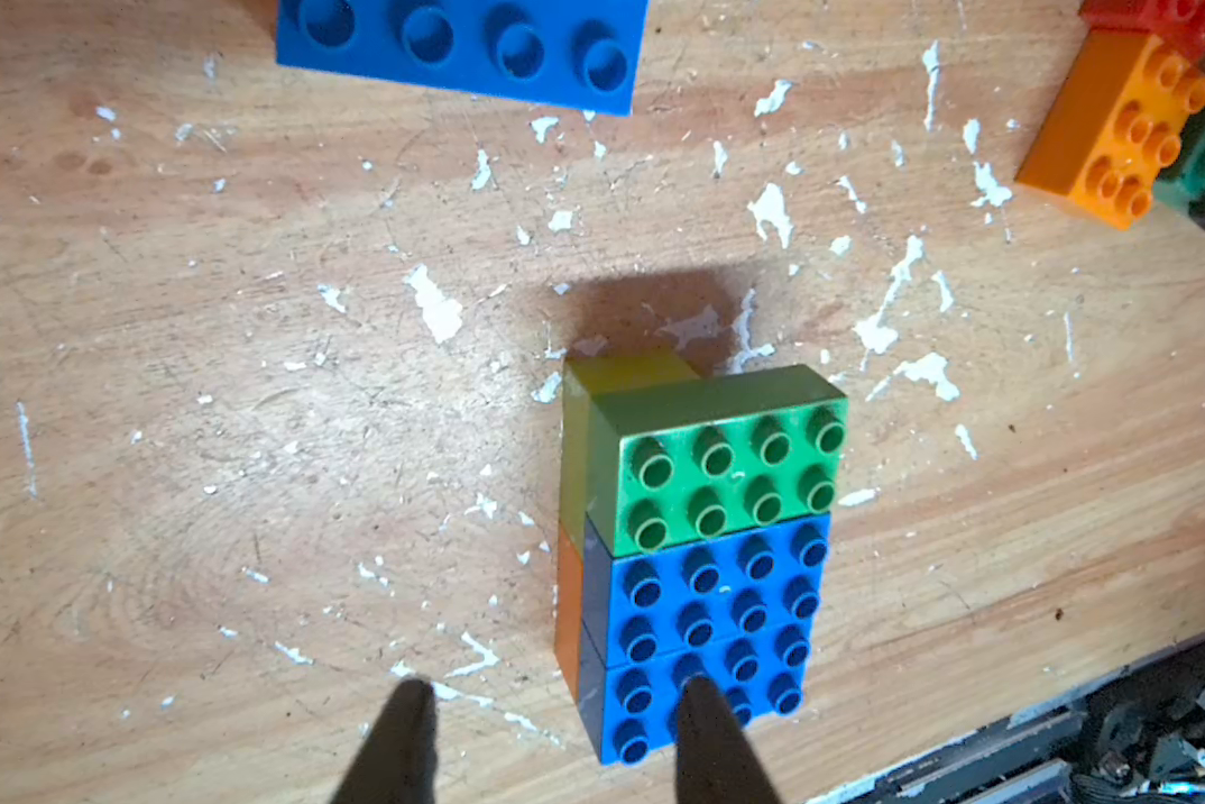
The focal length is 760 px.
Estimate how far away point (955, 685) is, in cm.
31.8
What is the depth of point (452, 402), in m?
0.198
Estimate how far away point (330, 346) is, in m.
0.182
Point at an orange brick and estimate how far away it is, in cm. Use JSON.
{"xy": [1107, 140], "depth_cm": 22.2}
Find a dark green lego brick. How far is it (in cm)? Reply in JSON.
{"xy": [711, 459], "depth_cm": 18.0}
